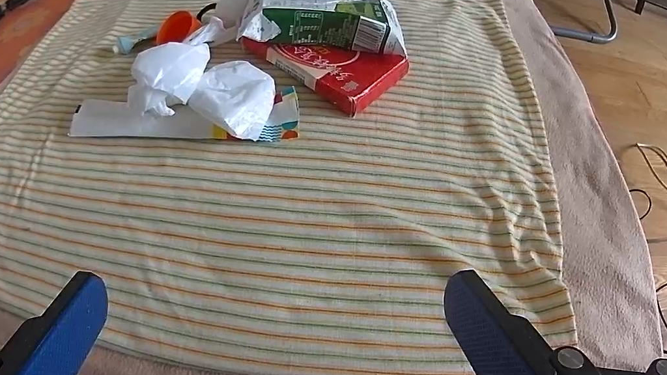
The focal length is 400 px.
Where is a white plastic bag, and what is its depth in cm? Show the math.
Pixel: (232, 94)
Opposite edges: (200, 76), (269, 114)
Span in pixels = sqrt((269 - 200)**2 + (114 - 76)**2) = 79 px
Real span ~ 5.9 cm
Distance from the camera = focal length * real span / span in pixels = 400 * 5.9 / 79 = 29.9 cm
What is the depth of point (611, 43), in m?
0.90
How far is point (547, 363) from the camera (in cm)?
6.0
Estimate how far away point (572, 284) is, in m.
0.20
